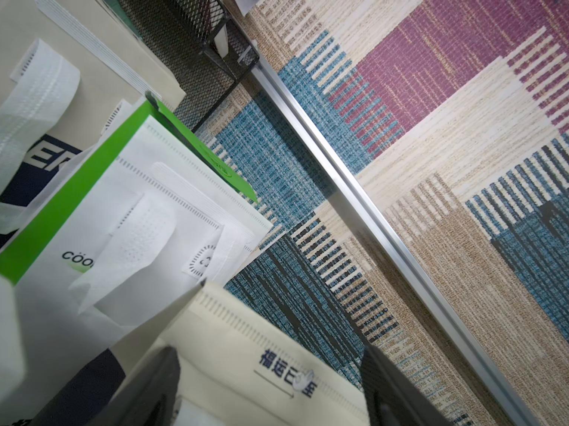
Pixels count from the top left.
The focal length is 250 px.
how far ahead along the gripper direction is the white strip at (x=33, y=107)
Approximately 10 centimeters

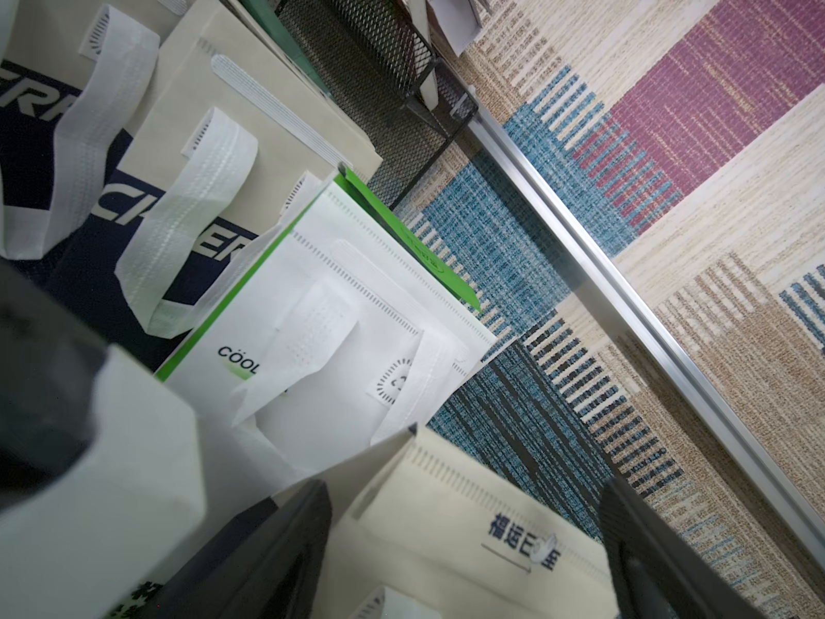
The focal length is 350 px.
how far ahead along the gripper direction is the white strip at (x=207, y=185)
Approximately 12 centimeters

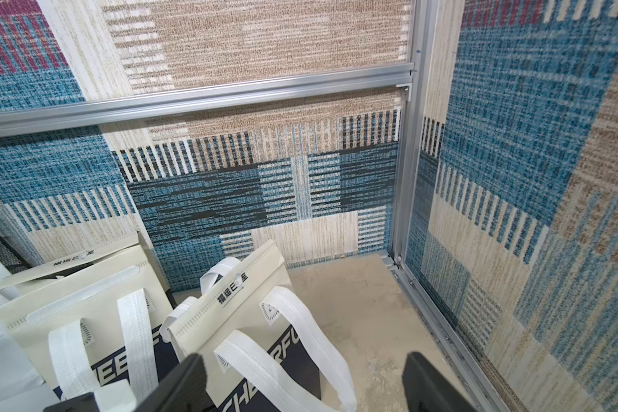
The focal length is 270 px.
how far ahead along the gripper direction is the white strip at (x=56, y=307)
Approximately 13 centimeters

